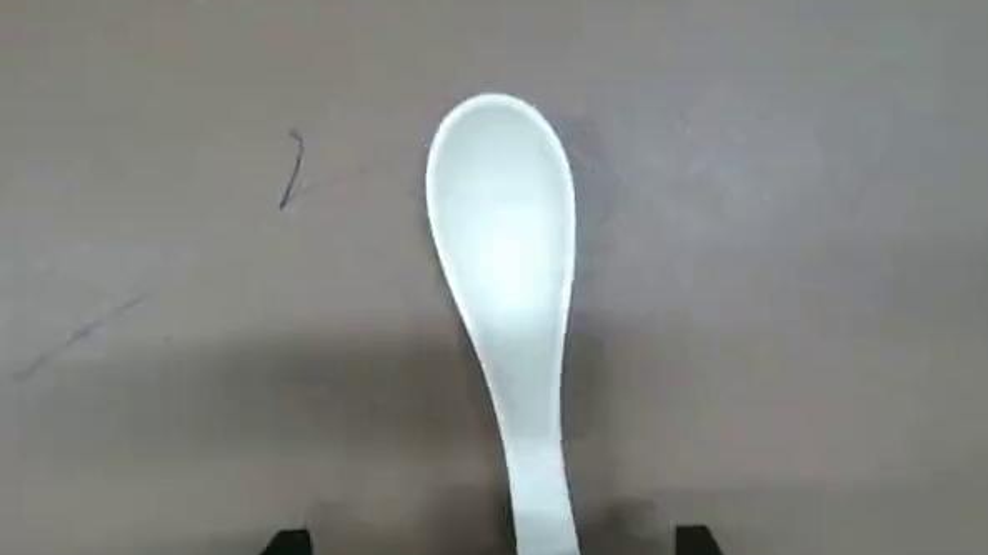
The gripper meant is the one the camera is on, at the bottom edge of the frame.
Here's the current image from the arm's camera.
tip-to-white spoon offset = left by 0.0 inches, up by 3.5 inches, forward by 0.4 inches
